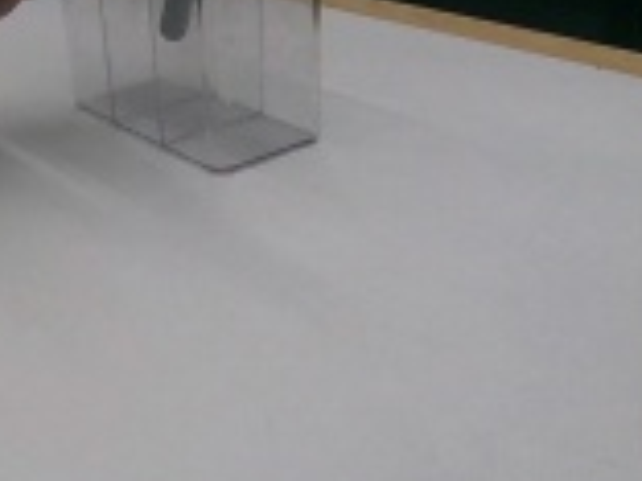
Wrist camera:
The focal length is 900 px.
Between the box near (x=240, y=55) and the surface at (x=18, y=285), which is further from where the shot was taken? The box near (x=240, y=55)
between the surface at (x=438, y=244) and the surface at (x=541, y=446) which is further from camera The surface at (x=438, y=244)
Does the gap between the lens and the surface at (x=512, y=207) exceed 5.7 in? Yes
